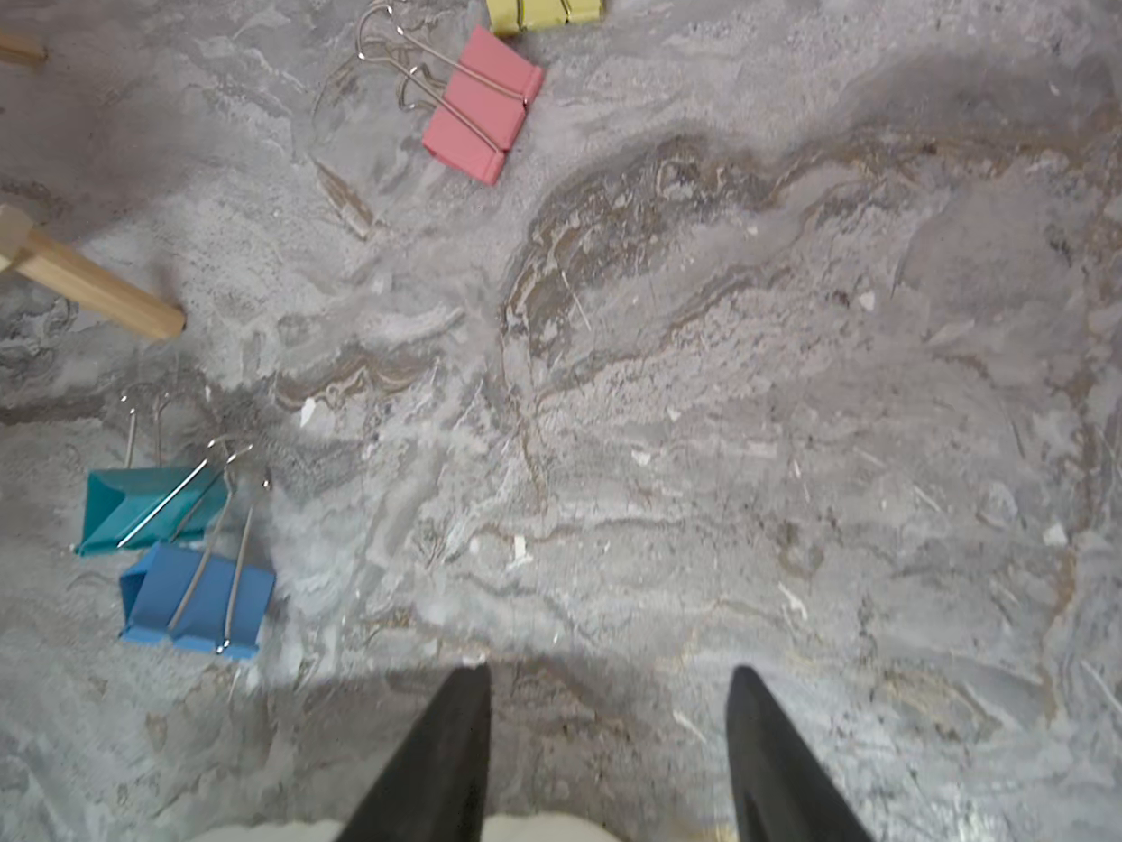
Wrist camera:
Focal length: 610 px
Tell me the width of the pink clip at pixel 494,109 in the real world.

Probably around 0.032 metres.

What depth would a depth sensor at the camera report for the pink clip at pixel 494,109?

Its depth is about 0.250 metres.

